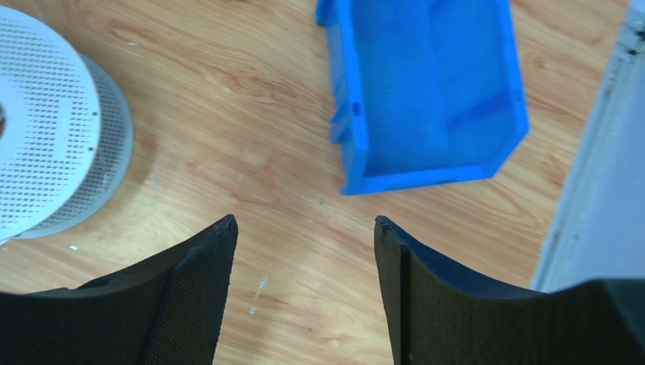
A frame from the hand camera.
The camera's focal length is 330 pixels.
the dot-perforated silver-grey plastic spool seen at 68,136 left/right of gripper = left
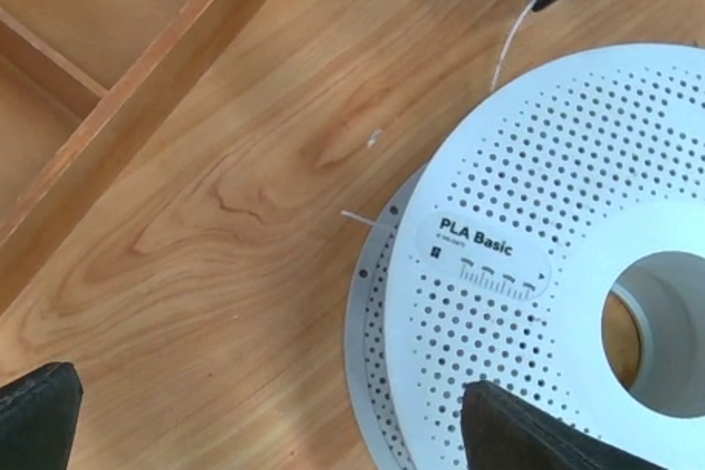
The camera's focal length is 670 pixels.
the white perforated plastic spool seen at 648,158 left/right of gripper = right
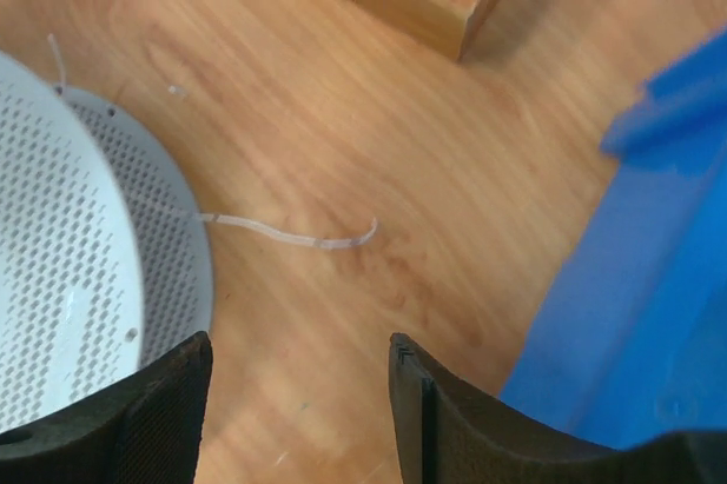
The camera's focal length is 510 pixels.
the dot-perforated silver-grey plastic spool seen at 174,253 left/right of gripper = left
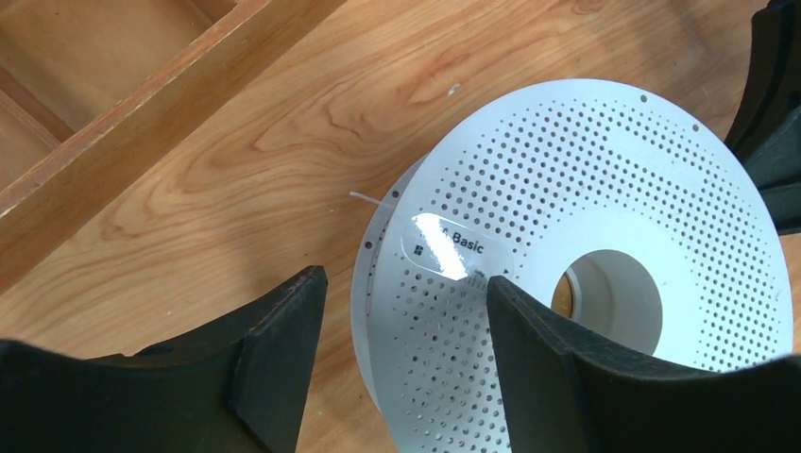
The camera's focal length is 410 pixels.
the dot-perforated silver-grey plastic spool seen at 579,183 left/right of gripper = right
